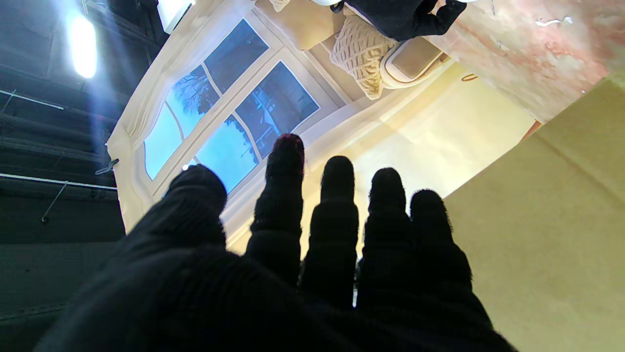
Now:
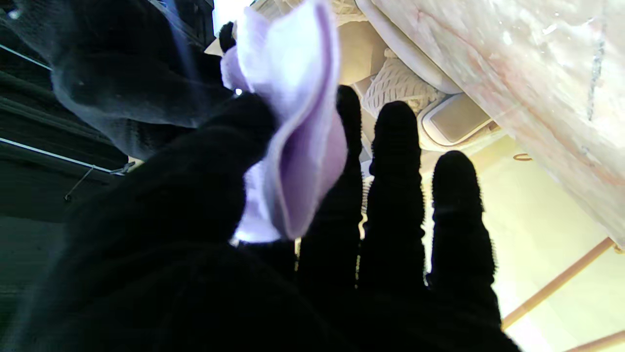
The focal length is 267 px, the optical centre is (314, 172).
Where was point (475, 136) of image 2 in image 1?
[430, 69]
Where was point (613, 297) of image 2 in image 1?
hidden
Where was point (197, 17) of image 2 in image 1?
[142, 15]
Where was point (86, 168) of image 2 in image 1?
[58, 185]
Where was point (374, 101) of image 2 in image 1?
[341, 55]
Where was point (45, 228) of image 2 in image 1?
[28, 250]
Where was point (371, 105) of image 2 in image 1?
[339, 59]
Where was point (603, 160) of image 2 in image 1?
[512, 46]
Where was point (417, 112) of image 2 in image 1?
[379, 59]
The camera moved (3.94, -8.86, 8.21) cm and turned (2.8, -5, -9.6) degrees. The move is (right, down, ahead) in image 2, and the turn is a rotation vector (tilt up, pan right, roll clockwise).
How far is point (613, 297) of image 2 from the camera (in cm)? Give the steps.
Match in image 1: hidden, so can't triangulate
Estimated depth ≈ 34.7 cm
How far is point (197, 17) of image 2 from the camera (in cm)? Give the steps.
Match in image 1: (142, 15)
Lens distortion: small
With the camera's turn undone = (142, 15) rotated by (-2.8, 5, 9.6) degrees = (202, 16)
Disparity in x = 202 - 197 = 5 px, too small to triangulate
Estimated depth ≈ 385.6 cm
